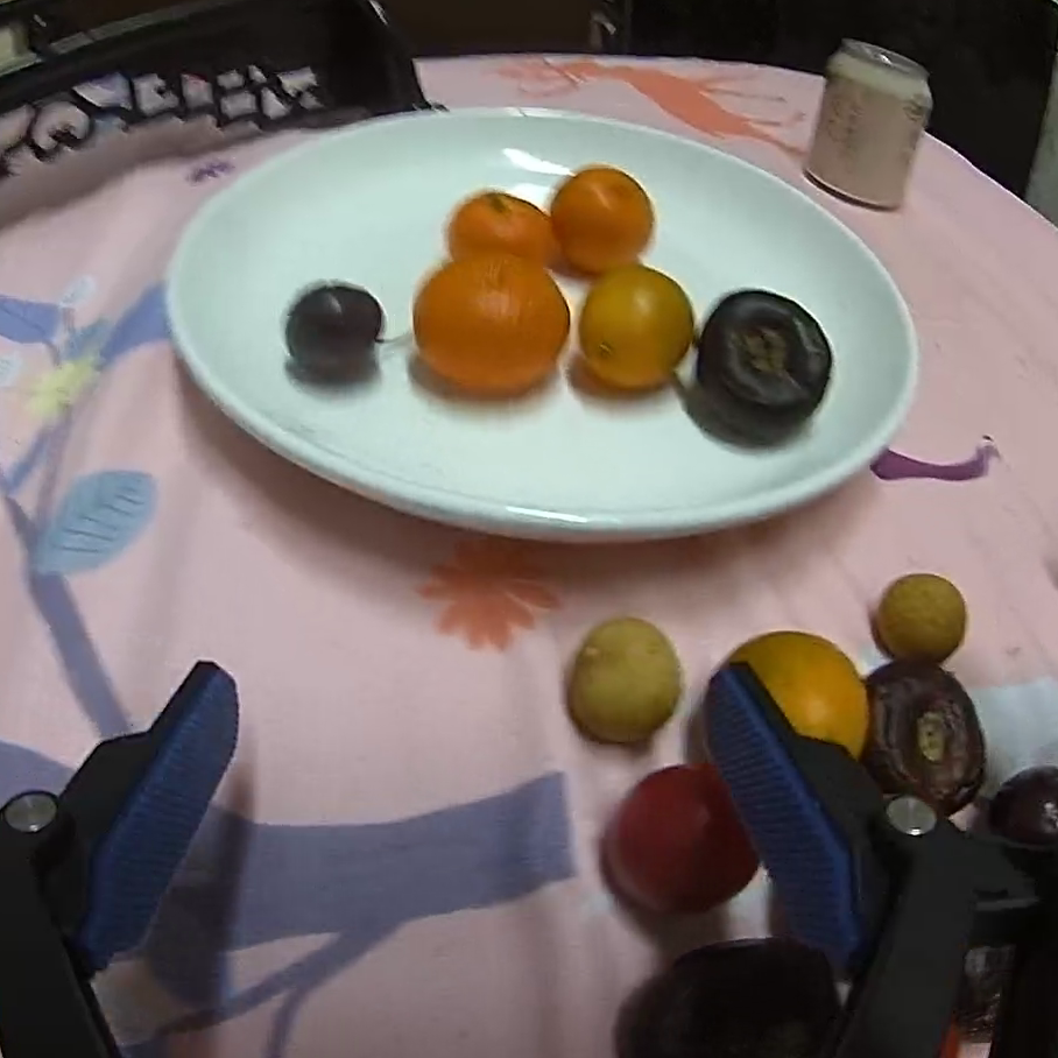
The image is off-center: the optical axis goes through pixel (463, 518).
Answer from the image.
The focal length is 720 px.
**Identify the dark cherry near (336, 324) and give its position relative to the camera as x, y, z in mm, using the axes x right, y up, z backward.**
(-39, 45, -207)

